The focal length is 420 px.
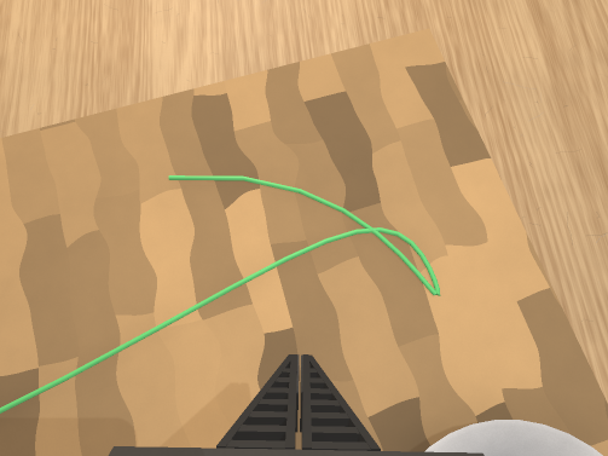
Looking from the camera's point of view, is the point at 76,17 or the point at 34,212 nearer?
the point at 34,212

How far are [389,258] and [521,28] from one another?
0.707 ft

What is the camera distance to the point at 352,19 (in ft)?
1.078

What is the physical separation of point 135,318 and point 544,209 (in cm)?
27.7

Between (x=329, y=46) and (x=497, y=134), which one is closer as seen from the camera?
(x=497, y=134)

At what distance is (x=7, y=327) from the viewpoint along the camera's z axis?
260 millimetres

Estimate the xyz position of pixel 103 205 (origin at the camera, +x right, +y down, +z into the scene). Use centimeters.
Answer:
(-13.6, -1.6, 28.3)

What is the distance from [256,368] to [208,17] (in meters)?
0.266

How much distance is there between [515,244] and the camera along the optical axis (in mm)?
275

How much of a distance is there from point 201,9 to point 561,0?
28.7cm

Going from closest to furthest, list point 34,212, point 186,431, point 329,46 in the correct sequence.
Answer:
point 186,431
point 34,212
point 329,46

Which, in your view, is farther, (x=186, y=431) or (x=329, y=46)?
(x=329, y=46)

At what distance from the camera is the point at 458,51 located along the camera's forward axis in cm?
32.0

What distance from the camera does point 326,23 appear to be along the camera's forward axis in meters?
0.328

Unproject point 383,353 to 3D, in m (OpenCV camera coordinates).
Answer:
(0.049, 0.077, 0.255)

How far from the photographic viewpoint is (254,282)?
0.268 meters

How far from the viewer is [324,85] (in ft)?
1.019

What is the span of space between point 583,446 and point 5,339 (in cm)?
33.7

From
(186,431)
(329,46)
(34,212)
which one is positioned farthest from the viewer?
(329,46)

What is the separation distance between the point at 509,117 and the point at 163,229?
256 millimetres

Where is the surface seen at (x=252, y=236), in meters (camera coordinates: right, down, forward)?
(-0.034, 0.006, 0.277)

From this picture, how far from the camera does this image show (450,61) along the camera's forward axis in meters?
0.317

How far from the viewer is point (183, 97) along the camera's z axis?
0.308 m
